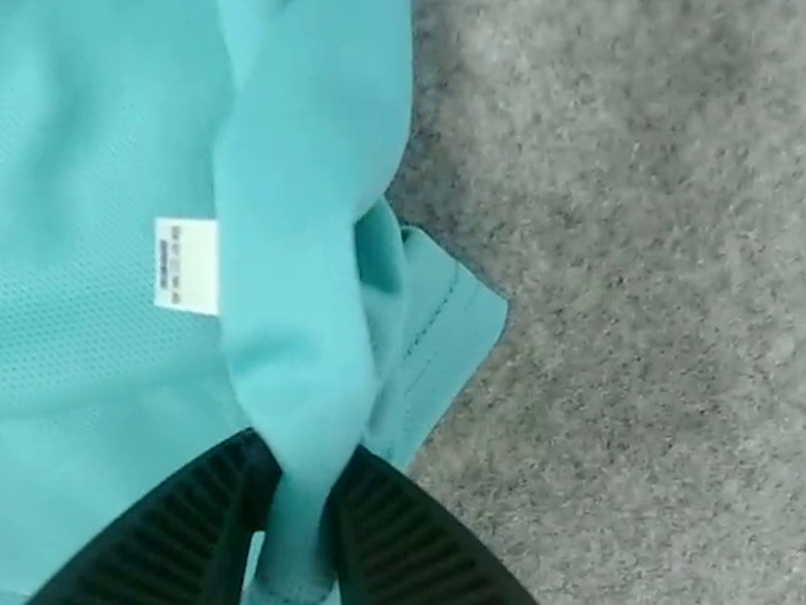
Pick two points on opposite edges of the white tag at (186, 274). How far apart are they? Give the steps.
Actual size ≈ 1.8 cm
Edge pixels: (186, 218), (186, 311)
Apparent size = 311 − 218 = 93 px
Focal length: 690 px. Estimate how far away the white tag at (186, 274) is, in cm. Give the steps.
Depth = focal length × actual size / apparent size = 690 × 1.8 / 93 = 13.4 cm
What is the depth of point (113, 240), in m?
0.132
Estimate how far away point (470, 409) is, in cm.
17.3
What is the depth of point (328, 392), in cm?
11.4
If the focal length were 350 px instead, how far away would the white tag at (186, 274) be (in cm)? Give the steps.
Depth = focal length × actual size / apparent size = 350 × 1.8 / 93 = 6.8 cm
